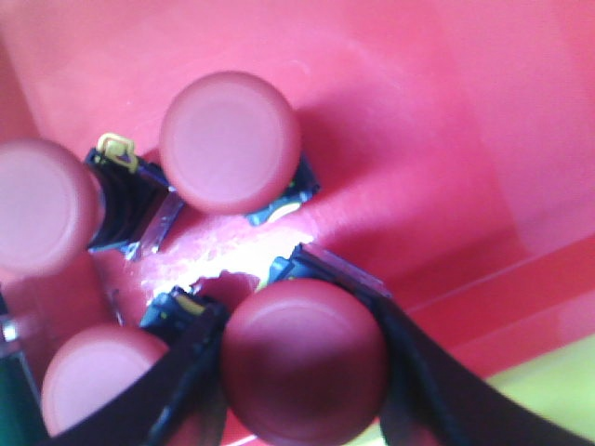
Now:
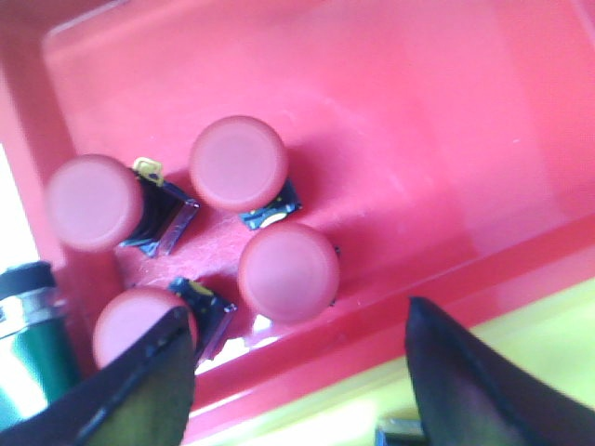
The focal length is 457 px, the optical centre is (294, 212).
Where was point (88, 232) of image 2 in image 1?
[26, 249]
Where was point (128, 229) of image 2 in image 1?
[82, 242]
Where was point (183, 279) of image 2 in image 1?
[170, 294]
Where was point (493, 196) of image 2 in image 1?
[575, 164]
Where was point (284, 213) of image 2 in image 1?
[298, 203]
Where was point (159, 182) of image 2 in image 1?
[132, 166]
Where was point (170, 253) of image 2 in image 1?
[159, 249]
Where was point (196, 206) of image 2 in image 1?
hidden
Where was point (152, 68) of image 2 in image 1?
[121, 12]
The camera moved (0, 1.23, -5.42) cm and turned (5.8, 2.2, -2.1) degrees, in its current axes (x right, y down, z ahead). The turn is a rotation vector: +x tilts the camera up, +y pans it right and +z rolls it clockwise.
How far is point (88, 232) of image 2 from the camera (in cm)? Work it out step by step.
Same point in image 1: (26, 249)
Lens distortion: small
With the camera's turn undone = (26, 249) rotated by (-5.8, -2.2, 2.1) degrees = (-4, 287)
Parallax in x = -4 - 88 = -92 px
Pixels from centre = -4 - 294 = -298 px
Depth = (focal length × move right - pixels from centre × move ahead) / parallax = (457 × 0 - (-298) × (-5.42)) / (-92) = (0 - 1615.16) / (-92) = -1615.16 / (-92) = 17.6 cm
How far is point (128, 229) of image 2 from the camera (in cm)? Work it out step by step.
Same point in image 1: (82, 242)
Lens distortion: small
With the camera's turn undone = (82, 242) rotated by (-5.8, -2.2, 2.1) degrees = (56, 282)
Parallax in x = 56 - 128 = -72 px
Pixels from centre = 56 - 294 = -238 px
Depth = (focal length × move right - pixels from centre × move ahead) / parallax = (457 × 0 - (-238) × (-5.42)) / (-72) = (0 - 1289.96) / (-72) = -1289.96 / (-72) = 17.9 cm
